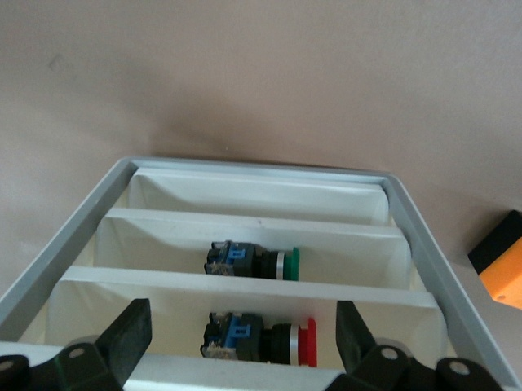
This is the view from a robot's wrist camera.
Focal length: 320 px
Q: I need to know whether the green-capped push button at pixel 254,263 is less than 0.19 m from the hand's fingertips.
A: Yes.
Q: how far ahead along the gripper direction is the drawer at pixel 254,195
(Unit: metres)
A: 0.168 m.
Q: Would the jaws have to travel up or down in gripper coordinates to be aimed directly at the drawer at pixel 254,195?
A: Up.
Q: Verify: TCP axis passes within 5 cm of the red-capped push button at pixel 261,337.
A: Yes.
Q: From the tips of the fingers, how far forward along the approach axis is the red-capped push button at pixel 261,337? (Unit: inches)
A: 1.9 in.
